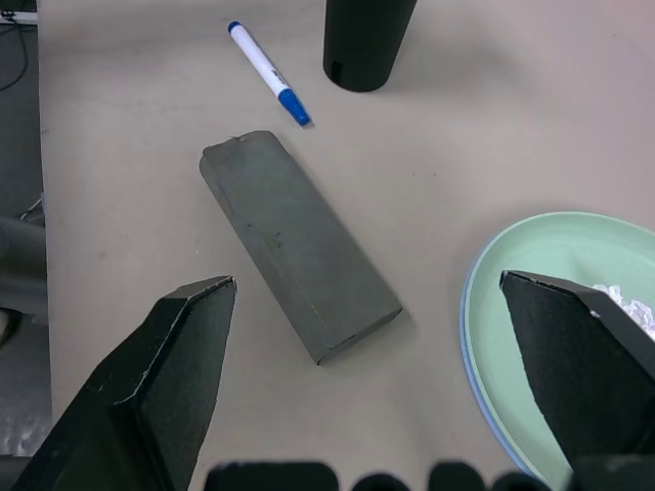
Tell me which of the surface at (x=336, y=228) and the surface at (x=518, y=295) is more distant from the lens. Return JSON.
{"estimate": "surface at (x=336, y=228)"}
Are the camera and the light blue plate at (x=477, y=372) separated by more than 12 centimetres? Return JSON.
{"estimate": true}
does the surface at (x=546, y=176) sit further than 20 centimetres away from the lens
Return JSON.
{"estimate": true}
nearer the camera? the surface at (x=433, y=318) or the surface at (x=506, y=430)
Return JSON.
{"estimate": "surface at (x=506, y=430)"}
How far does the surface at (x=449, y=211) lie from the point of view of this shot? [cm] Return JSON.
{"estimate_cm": 29.5}
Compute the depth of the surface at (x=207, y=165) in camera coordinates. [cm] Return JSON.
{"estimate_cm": 26.0}
